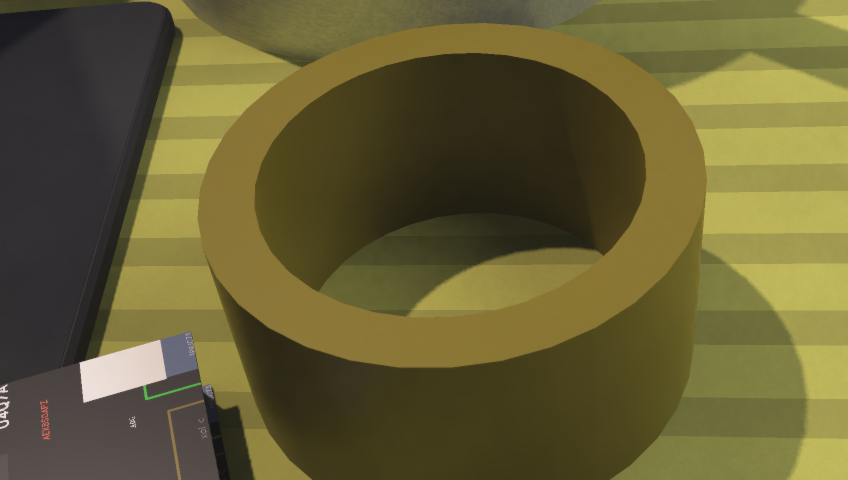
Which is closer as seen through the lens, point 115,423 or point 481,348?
point 481,348

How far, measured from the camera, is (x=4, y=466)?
0.749 feet

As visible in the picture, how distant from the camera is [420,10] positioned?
0.325 meters

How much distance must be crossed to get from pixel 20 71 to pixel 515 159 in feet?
0.508

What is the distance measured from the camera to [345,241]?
28.1 centimetres

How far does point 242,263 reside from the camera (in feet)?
0.718

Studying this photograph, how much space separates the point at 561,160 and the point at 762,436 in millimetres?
75

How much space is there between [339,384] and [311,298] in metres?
0.016

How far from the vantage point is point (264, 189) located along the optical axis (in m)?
0.241

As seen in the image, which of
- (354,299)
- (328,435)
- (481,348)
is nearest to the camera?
(481,348)

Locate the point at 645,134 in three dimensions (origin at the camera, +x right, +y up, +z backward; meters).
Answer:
(0.043, 0.021, -0.232)

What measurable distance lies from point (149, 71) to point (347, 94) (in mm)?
100

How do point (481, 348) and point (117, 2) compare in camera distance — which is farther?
point (117, 2)

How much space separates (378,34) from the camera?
33.1 centimetres

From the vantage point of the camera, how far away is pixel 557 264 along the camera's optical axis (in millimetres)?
276

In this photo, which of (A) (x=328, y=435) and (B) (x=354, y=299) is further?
(B) (x=354, y=299)

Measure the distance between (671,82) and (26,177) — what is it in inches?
6.74

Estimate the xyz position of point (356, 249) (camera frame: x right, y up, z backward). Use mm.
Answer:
(-16, -2, -285)

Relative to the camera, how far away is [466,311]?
269 millimetres

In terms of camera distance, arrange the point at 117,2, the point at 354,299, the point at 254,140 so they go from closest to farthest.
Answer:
the point at 254,140, the point at 354,299, the point at 117,2

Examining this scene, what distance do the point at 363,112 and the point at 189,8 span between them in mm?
130

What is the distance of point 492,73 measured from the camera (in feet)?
0.852

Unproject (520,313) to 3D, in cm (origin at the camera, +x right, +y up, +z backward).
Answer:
(1.6, -1.3, -20.3)
